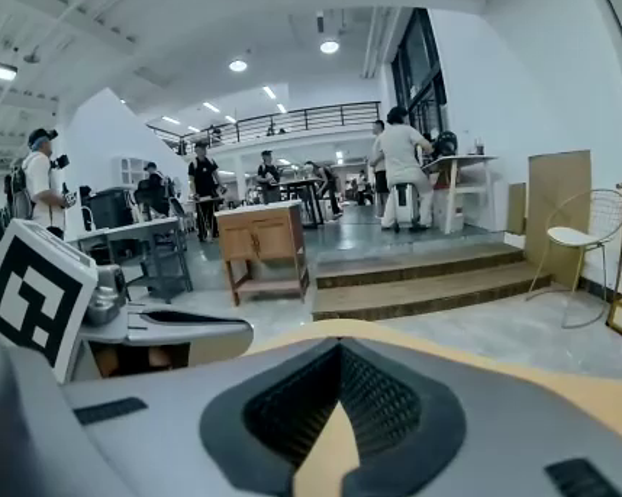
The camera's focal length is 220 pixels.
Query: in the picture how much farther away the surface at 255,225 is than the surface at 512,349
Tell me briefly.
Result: Approximately 0.80 m.
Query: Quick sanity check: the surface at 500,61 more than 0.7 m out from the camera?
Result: Yes
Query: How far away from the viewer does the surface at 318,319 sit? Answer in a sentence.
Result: The surface at 318,319 sits about 1.36 m away.
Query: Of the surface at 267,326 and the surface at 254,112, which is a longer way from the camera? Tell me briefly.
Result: Looks like the surface at 254,112.
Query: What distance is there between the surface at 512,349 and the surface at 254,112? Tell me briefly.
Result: Just about 6.77 m.
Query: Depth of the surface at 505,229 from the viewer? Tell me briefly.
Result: About 1.64 m from the camera.
